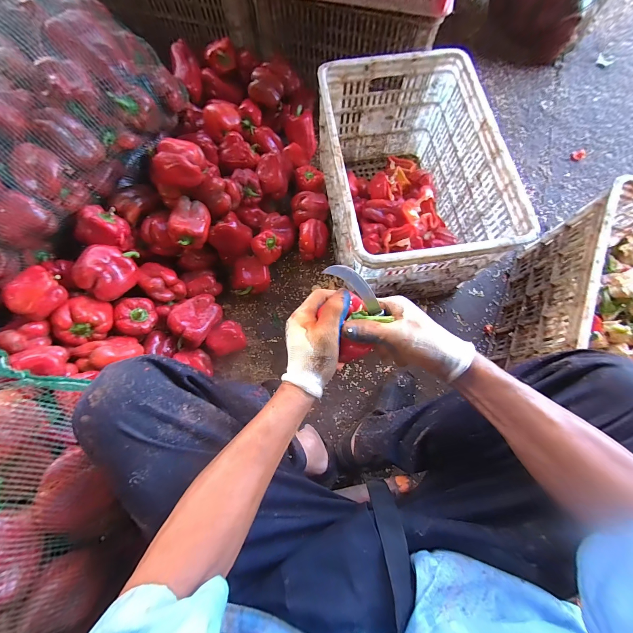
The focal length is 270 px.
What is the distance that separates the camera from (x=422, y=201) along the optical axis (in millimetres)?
627

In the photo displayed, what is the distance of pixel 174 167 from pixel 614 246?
3.203 feet

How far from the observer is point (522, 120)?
84.8 cm

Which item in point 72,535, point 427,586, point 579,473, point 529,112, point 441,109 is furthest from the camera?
point 529,112

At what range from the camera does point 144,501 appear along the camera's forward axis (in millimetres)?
300

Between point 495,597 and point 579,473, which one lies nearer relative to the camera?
point 579,473

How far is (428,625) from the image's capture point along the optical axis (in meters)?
0.28

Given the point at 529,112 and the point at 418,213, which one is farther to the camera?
the point at 529,112

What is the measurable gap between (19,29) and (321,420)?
1.01m

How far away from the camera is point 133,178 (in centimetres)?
73.8

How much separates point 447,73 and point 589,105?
0.53 metres

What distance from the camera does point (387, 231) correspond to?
0.66 meters

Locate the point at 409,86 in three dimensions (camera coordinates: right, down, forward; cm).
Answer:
(22.7, -56.2, 66.9)

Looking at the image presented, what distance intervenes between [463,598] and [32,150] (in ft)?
3.21

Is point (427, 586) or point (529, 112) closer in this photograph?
point (427, 586)

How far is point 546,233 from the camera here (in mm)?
663

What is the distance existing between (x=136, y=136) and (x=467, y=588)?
3.248ft

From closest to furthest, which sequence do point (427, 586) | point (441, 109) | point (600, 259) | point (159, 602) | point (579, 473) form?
point (159, 602) < point (579, 473) < point (427, 586) < point (600, 259) < point (441, 109)

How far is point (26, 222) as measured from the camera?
0.54 meters

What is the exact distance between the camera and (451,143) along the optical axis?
26.84 inches

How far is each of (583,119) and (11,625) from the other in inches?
61.22

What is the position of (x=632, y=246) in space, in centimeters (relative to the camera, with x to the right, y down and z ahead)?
(66.8, -14.8, 57.7)

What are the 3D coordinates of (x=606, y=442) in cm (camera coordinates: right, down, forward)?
(28.9, 12.6, 27.2)
